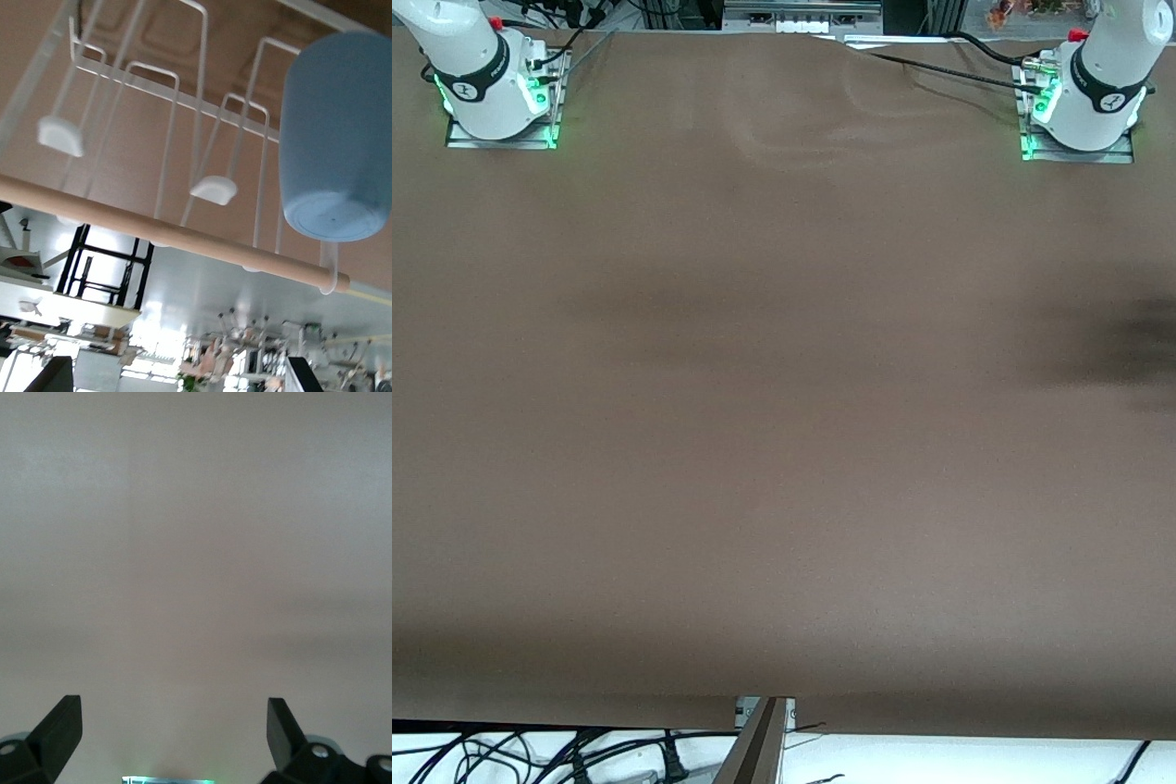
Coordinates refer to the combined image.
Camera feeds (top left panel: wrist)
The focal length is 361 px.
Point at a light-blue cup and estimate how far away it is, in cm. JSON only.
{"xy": [341, 139], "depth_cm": 18.3}
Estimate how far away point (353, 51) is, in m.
0.200
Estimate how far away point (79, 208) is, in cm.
20.0
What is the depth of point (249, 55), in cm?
28.4
